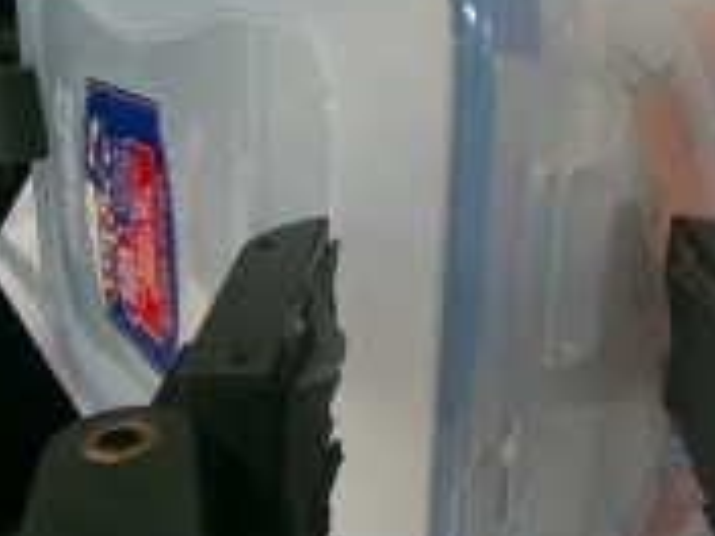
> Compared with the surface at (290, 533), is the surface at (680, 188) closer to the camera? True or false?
false
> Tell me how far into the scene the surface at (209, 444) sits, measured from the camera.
3.0 inches
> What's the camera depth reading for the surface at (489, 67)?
3.3 inches
